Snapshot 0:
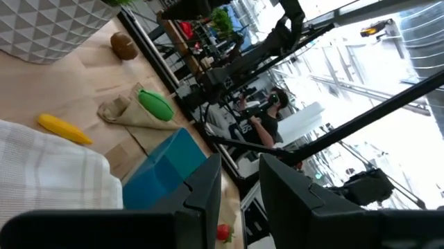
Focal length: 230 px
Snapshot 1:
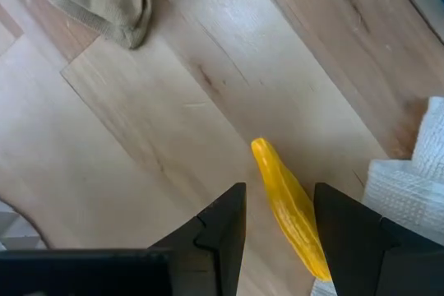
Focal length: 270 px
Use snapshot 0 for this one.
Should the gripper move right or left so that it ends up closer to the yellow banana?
Left

